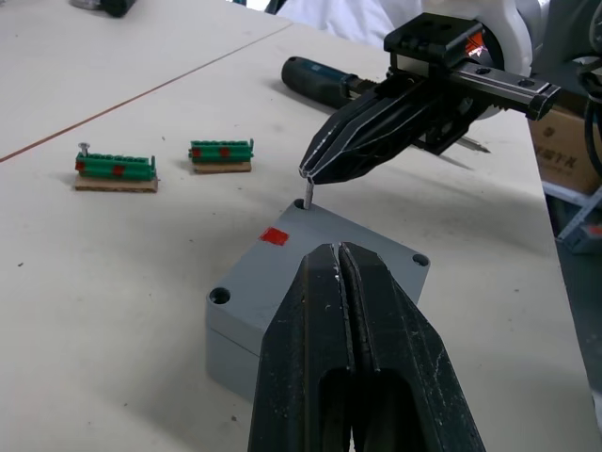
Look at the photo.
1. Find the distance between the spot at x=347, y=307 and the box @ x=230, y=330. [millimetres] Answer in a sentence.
A straight line from the spot at x=347, y=307 to the box @ x=230, y=330 would be 79 mm long.
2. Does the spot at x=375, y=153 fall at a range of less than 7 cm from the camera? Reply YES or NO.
NO.
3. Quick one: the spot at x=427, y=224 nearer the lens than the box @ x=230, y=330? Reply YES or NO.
NO.
